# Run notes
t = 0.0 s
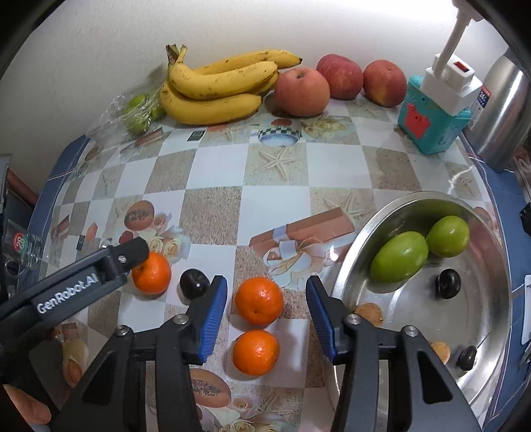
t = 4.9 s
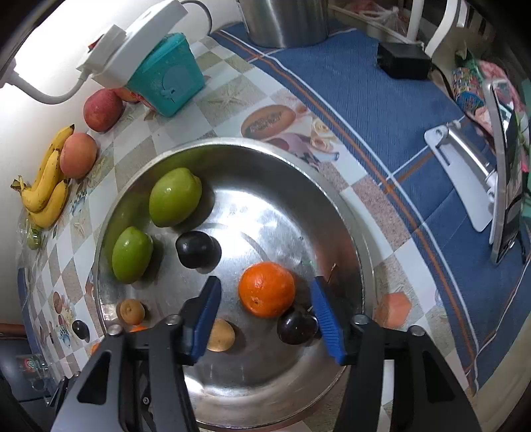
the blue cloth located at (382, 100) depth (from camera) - 15.4 centimeters
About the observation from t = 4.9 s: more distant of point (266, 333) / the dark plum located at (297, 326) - point (266, 333)
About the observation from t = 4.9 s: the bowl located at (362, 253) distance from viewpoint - 10.6 centimeters
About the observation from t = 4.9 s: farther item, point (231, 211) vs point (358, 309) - point (231, 211)
